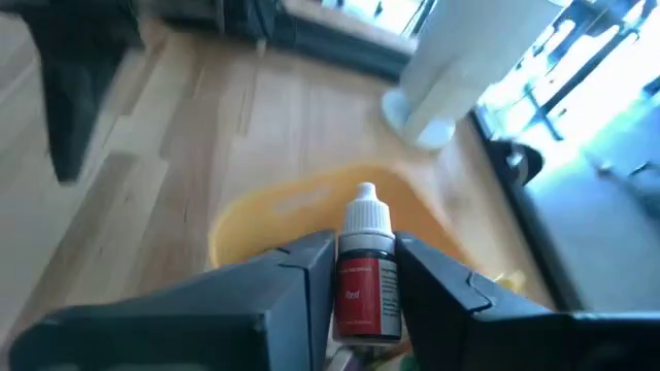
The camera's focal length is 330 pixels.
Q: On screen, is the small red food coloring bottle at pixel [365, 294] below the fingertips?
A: Yes.
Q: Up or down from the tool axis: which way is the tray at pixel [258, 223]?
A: Down.
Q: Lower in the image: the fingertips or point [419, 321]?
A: Point [419, 321].
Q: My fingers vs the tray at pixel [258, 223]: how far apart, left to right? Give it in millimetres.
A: 58 millimetres left.
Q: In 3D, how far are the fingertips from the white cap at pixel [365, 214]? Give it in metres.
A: Approx. 0.012 metres.
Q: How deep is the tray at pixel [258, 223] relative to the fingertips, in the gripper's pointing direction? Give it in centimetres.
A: Approx. 8.7 centimetres.
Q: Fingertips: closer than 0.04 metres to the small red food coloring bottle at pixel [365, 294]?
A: Yes.
